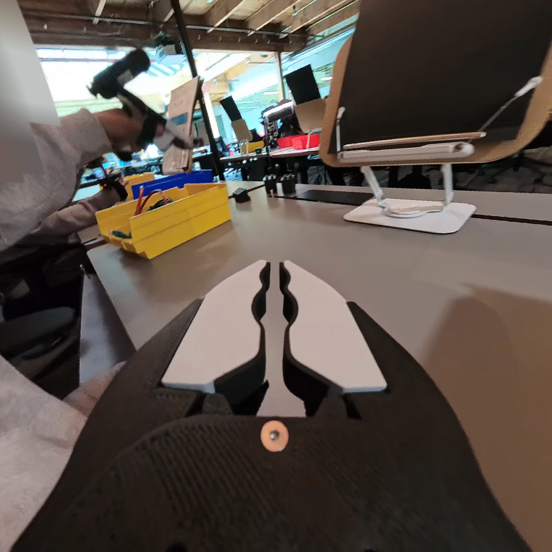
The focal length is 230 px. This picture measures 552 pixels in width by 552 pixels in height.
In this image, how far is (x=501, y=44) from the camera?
30.0 centimetres

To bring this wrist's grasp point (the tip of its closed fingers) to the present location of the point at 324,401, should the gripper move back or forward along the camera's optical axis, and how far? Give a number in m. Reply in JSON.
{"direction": "back", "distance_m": 0.085}

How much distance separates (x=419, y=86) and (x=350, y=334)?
0.473 m

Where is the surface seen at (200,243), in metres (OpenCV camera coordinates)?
(-0.187, -0.079, 0.573)

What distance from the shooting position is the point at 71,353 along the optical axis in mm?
1249

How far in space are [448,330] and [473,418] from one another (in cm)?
9.2

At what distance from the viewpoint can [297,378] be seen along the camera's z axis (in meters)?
0.072

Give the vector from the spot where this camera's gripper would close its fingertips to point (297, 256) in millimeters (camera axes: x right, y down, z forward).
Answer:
(41, -31, 292)

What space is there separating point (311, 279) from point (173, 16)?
292.84 inches

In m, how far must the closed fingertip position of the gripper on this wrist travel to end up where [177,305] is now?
0.275

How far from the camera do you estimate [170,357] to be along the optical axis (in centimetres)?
7.2

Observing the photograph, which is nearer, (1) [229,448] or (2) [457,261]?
(1) [229,448]

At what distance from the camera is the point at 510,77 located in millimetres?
296

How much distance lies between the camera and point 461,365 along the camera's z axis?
209 millimetres

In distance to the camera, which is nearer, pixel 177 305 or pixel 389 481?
pixel 389 481

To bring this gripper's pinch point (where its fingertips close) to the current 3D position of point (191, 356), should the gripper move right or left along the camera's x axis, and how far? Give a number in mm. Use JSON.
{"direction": "left", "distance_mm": 26}

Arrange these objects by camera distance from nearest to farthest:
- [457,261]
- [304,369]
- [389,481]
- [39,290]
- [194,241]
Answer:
[389,481] < [304,369] < [457,261] < [194,241] < [39,290]

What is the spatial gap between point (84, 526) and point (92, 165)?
2.334 feet

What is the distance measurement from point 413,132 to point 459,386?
0.377m

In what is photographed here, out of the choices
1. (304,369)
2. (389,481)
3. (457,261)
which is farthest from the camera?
(457,261)

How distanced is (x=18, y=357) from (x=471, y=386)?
2164 mm

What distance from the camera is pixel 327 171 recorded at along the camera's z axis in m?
2.399

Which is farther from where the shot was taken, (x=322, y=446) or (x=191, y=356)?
(x=191, y=356)

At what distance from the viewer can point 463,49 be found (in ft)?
1.072

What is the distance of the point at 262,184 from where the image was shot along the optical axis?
1044 mm

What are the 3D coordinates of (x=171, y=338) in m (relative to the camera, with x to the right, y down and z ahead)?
(-0.035, 0.021, 0.078)

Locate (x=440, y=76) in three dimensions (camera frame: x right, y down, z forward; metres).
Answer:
(0.246, -0.299, 0.347)
